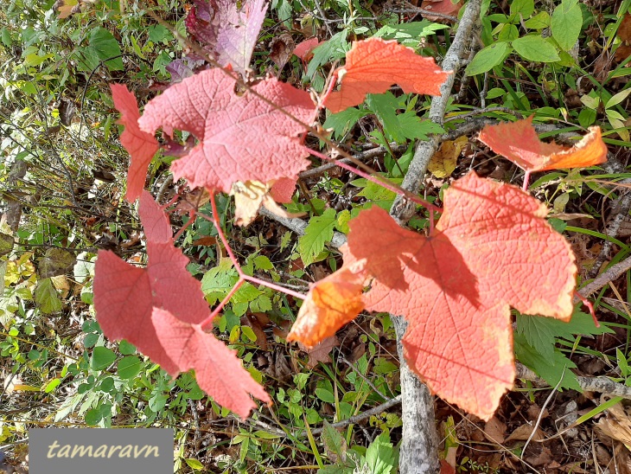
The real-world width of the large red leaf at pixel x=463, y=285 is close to 16.2 cm.
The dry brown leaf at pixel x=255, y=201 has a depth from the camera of 38.9 cm.
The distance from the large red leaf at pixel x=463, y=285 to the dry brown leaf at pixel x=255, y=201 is 13.7 cm.
